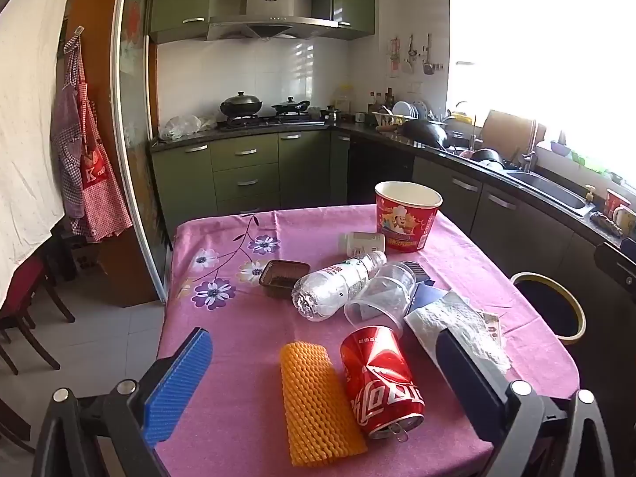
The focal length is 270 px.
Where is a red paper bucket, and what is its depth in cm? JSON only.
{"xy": [406, 214], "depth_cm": 46.4}
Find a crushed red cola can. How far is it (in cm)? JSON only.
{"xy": [379, 385], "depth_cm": 21.4}
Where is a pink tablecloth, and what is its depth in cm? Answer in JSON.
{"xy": [237, 341], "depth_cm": 32.6}
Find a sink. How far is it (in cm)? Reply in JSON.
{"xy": [549, 187], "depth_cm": 88.3}
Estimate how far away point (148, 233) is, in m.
1.27
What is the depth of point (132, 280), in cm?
122.3
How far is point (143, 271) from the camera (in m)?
1.22
